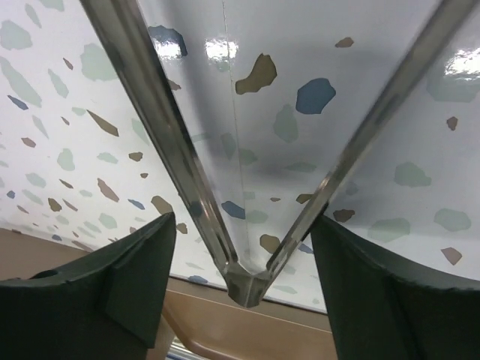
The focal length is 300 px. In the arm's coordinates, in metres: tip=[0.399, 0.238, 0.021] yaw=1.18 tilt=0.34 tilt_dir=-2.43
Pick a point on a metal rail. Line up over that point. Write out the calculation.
Metal rail: at (115, 19)
Spot straight below the gripper: (249, 206)
Gap right in the picture ~ -0.039 m
Gap up in the picture ~ 0.090 m
Picture right, in the arm's axes = (cos(yaw), sin(yaw)) = (cos(1.18), sin(1.18)) = (0.381, 0.925)
Picture up, in the arm's axes = (-sin(yaw), cos(yaw)) = (-0.925, 0.381)
Move = gap right * picture right + gap up * picture up = -0.039 * (0.381, 0.925) + 0.090 * (-0.925, 0.381) = (-0.098, -0.002) m
Target = tip + move = (0.399, 0.238) + (-0.098, -0.002) = (0.301, 0.236) m
Distance to move = sqrt((-0.098)**2 + (-0.002)**2) = 0.098 m
Lined up before moving (within 0.02 m)? 0.098 >= 0.02, so no
